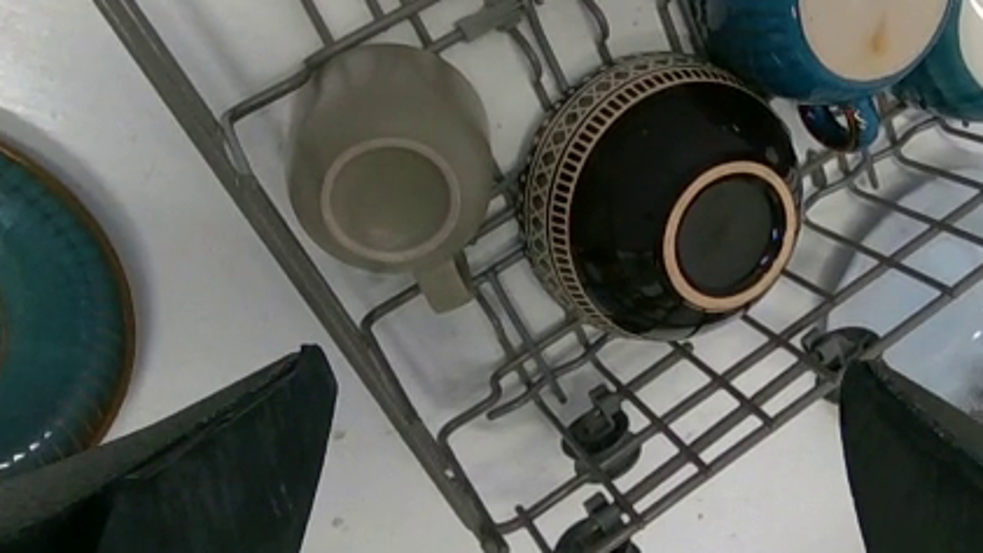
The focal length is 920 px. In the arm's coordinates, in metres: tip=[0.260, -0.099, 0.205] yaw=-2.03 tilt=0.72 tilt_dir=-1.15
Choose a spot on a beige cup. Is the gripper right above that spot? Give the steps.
Beige cup: pixel (393, 159)
Going straight down, the gripper lands at: (370, 183)
Error right in the image ≈ 0.007 m
Error up in the image ≈ 0.007 m
Image right, in the arm's axes = (cos(yaw), sin(yaw)) = (cos(-2.03), sin(-2.03)) = (-0.443, -0.896)
Image up, in the arm's axes = (-sin(yaw), cos(yaw)) = (0.896, -0.443)
Move = error right × image right + error up × image up = 0.007 × (-0.443, -0.896) + 0.007 × (0.896, -0.443) = (0.003, -0.009) m
New position = tip + move = (0.260, -0.099) + (0.003, -0.009) = (0.263, -0.108) m
Length of the move = √(0.003² + (-0.009)²) = 0.009 m
Lined up (within 0.02 m)? 0.009 < 0.02, so yes
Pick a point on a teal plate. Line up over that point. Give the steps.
Teal plate: pixel (3, 295)
Going straight down, the gripper lands at: (370, 183)
Error right in the image ≈ -0.101 m
Error up in the image ≈ -0.037 m
Image right, in the arm's axes = (cos(yaw), sin(yaw)) = (cos(-2.03), sin(-2.03)) = (-0.443, -0.896)
Image up, in the arm's axes = (-sin(yaw), cos(yaw)) = (0.896, -0.443)
Move = error right × image right + error up × image up = -0.101 × (-0.443, -0.896) + (-0.037) × (0.896, -0.443) = (0.012, 0.107) m
New position = tip + move = (0.260, -0.099) + (0.012, 0.107) = (0.272, 0.008) m
Length of the move = √(0.012² + 0.107²) = 0.108 m
Already lined up (within 0.02 m)? 0.108 ≥ 0.02, so no
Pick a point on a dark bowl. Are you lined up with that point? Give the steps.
Dark bowl: pixel (661, 211)
Going straight down, the gripper lands at: (370, 183)
Error right in the image ≈ 0.093 m
Error up in the image ≈ -0.019 m
Image right, in the arm's axes = (cos(yaw), sin(yaw)) = (cos(-2.03), sin(-2.03)) = (-0.443, -0.896)
Image up, in the arm's axes = (-sin(yaw), cos(yaw)) = (0.896, -0.443)
Move = error right × image right + error up × image up = 0.093 × (-0.443, -0.896) + (-0.019) × (0.896, -0.443) = (-0.058, -0.075) m
New position = tip + move = (0.260, -0.099) + (-0.058, -0.075) = (0.202, -0.174) m
Length of the move = √((-0.058)² + (-0.075)²) = 0.095 m
Lined up (within 0.02 m)? 0.095 ≥ 0.02, so no
